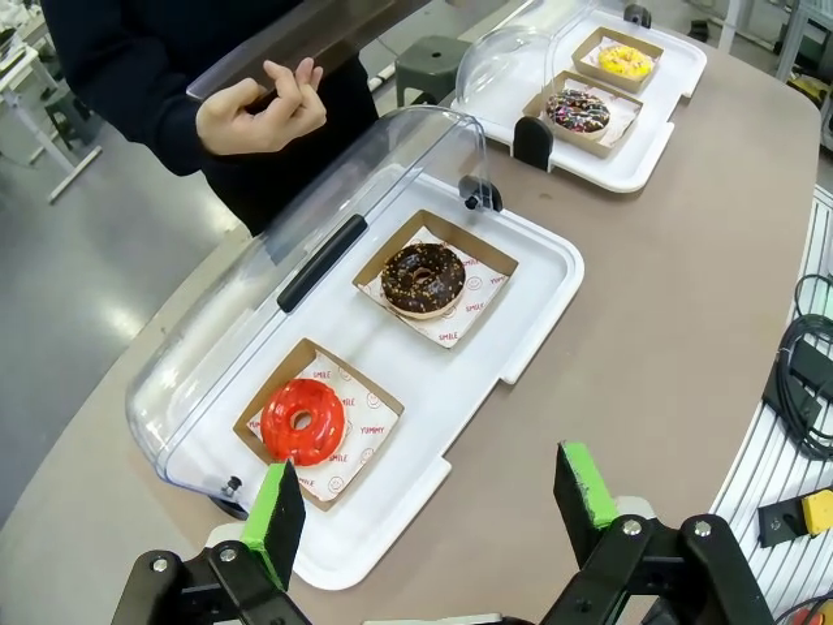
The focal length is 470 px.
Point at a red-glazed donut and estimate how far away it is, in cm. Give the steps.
Pixel: (307, 445)
Opposite edges: (303, 379), (303, 465)
Span in pixels = 465 - 379 = 86 px
Physical span ≈ 9.0 cm
Distance = focal length * physical span / span in pixels = 470 * 9.0 / 86 = 49.2 cm
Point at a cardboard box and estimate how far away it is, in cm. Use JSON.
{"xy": [605, 150], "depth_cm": 57.4}
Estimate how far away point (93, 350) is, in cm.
173.0
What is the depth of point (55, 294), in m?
1.924
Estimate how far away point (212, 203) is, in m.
1.965
